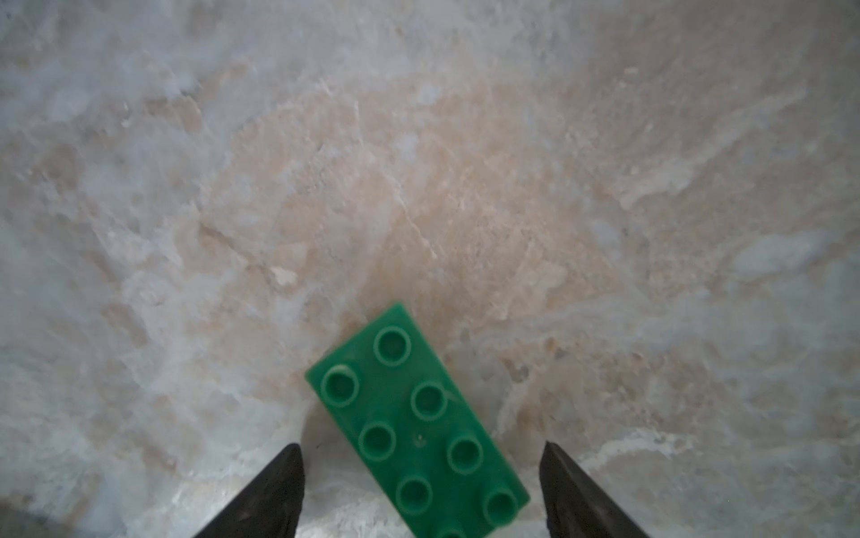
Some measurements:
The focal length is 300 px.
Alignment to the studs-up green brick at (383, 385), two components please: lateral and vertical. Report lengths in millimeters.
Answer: 10 millimeters to the left; 27 millimeters up
